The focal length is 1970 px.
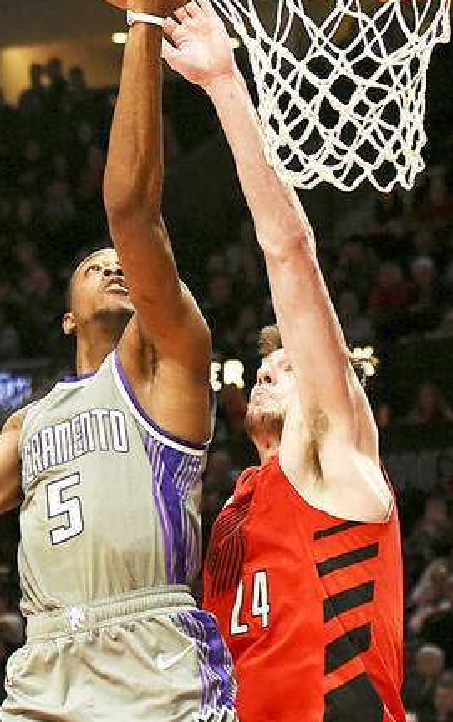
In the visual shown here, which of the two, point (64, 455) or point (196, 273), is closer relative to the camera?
point (64, 455)

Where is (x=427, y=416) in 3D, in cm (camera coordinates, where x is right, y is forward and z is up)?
(147, 1446, -41)

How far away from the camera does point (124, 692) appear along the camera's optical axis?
3.81 metres

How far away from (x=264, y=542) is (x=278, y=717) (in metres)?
0.39

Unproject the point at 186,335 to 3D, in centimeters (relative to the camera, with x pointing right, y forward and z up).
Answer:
(-8, 397, 5)

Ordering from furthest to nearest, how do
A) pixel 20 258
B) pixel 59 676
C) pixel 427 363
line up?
pixel 20 258, pixel 427 363, pixel 59 676

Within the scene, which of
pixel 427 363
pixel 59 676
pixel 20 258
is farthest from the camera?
pixel 20 258

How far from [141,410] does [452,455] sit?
410 inches

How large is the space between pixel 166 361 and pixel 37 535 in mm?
440

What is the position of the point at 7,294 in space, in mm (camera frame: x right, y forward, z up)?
(-2037, 18301, 614)

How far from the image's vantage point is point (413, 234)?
16.4 meters

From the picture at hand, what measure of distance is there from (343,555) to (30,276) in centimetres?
1441

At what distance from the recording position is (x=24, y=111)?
2022 centimetres

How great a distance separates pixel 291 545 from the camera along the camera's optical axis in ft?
14.3

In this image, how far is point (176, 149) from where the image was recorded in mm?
19154

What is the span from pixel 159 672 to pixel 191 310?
73cm

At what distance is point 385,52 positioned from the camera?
5528mm

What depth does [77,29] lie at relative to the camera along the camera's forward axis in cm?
2203

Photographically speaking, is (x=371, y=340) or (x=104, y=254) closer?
(x=104, y=254)

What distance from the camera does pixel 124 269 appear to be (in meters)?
3.88

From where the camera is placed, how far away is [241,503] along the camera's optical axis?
457 centimetres

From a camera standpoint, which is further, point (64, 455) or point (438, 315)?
point (438, 315)

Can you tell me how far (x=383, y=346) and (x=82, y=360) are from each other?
10922 mm
